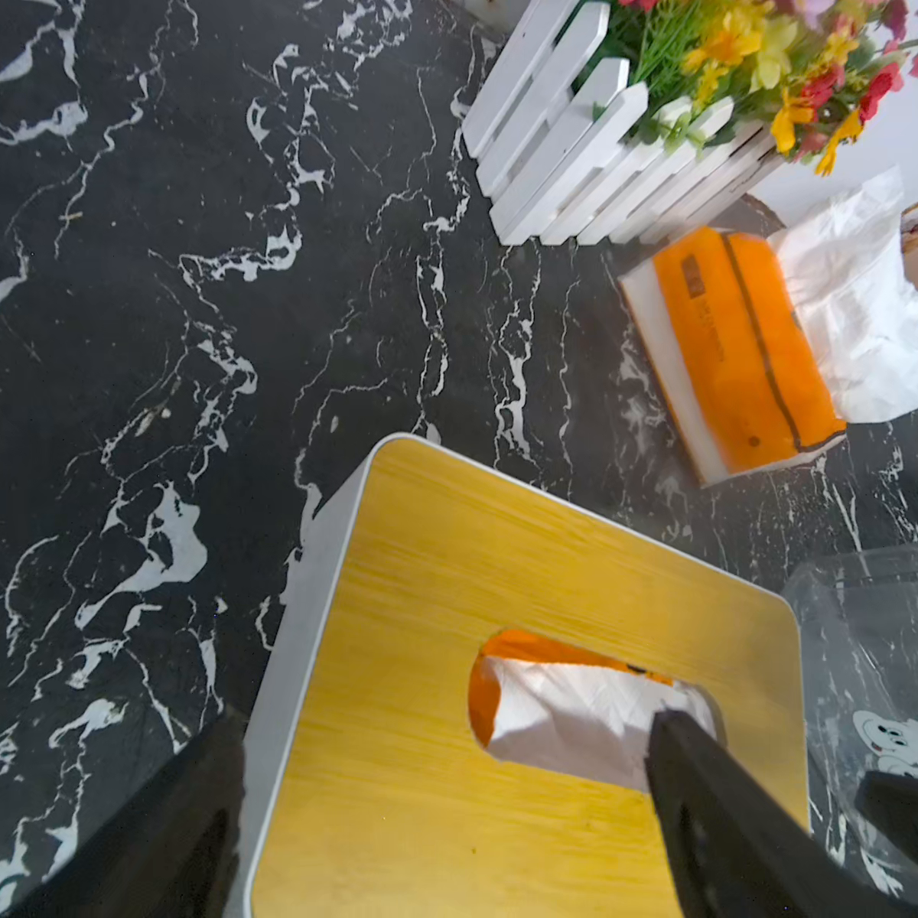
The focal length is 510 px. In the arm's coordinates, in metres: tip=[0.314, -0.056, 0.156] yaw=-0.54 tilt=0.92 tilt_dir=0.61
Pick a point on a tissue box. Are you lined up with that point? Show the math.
Tissue box: at (387, 817)
Where the gripper would land if it went straight down: (365, 709)
Gap right in the image ≈ 0.008 m
Gap up in the image ≈ -0.025 m
Image right, in the arm's axes = (cos(yaw), sin(yaw)) = (cos(-0.54), sin(-0.54)) = (0.858, -0.514)
Image up, in the arm's axes = (-sin(yaw), cos(yaw)) = (0.514, 0.858)
Move = gap right × image right + gap up × image up = 0.008 × (0.858, -0.514) + (-0.025) × (0.514, 0.858) = (-0.006, -0.026) m
Goal = tip + move = (0.314, -0.056) + (-0.006, -0.026) = (0.308, -0.082) m
Distance to move = √((-0.006)² + (-0.026)²) = 0.027 m
Lined up (within 0.02 m)? 0.027 ≥ 0.02, so no
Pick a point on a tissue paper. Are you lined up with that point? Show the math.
Tissue paper: at (856, 301)
Where the gripper would land if it went straight down: (365, 709)
Gap right in the image ≈ 0.293 m
Gap up in the image ≈ 0.199 m
Image right, in the arm's axes = (cos(yaw), sin(yaw)) = (cos(-0.54), sin(-0.54)) = (0.858, -0.514)
Image up, in the arm's axes = (-sin(yaw), cos(yaw)) = (0.514, 0.858)
Move = gap right × image right + gap up × image up = 0.293 × (0.858, -0.514) + 0.199 × (0.514, 0.858) = (0.354, 0.020) m
Goal = tip + move = (0.314, -0.056) + (0.354, 0.020) = (0.668, -0.036) m
Distance to move = √(0.354² + 0.020²) = 0.355 m
Lined up (within 0.02 m)? 0.355 ≥ 0.02, so no
